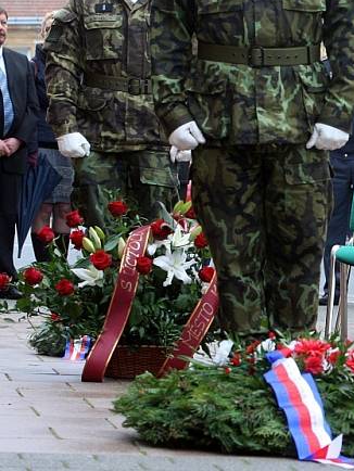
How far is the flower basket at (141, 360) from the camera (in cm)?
819.5
